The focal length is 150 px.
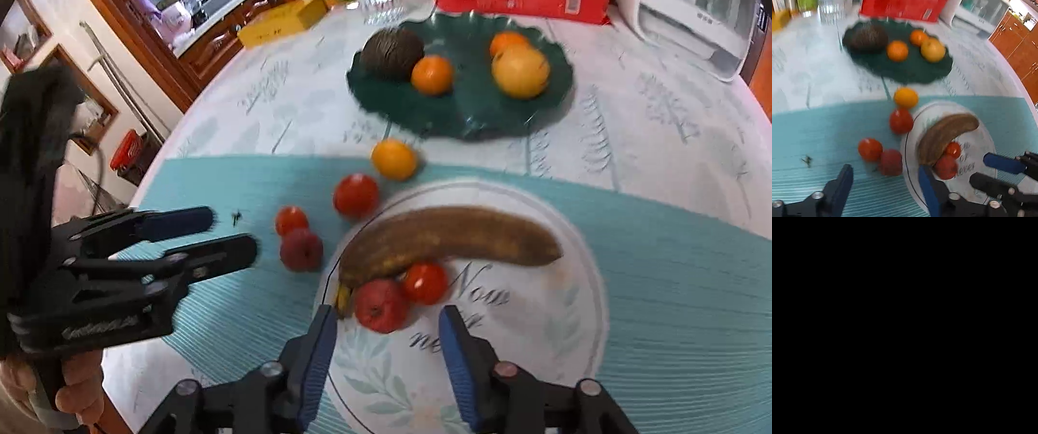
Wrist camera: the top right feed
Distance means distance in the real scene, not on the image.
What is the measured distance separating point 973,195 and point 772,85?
395 millimetres

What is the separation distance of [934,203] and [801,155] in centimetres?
16.6

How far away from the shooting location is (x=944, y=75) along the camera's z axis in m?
0.27

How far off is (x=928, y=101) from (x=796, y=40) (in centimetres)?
34.1

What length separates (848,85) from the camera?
0.723ft

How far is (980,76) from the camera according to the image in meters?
0.38

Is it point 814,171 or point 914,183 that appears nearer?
point 814,171

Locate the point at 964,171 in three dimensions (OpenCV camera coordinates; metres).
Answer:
(0.098, 0.094, 0.201)

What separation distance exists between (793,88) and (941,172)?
0.851 ft

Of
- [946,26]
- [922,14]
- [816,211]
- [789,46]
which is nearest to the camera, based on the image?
[816,211]

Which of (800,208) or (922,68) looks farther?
(922,68)

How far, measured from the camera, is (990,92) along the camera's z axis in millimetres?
347

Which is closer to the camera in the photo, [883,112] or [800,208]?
[800,208]

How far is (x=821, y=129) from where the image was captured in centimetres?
16.9

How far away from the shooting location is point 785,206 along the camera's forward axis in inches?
1.85

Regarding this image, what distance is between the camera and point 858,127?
18.8 cm

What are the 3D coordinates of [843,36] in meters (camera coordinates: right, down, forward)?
(-0.118, -0.151, 0.253)

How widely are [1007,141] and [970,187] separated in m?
0.17

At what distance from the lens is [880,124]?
0.20 metres

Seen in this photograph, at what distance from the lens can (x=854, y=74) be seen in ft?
0.77

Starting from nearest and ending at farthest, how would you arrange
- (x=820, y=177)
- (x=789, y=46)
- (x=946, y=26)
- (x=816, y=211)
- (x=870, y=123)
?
1. (x=816, y=211)
2. (x=820, y=177)
3. (x=870, y=123)
4. (x=789, y=46)
5. (x=946, y=26)

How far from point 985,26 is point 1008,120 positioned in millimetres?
413

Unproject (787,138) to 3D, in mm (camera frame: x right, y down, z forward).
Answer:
(-158, 34, 146)
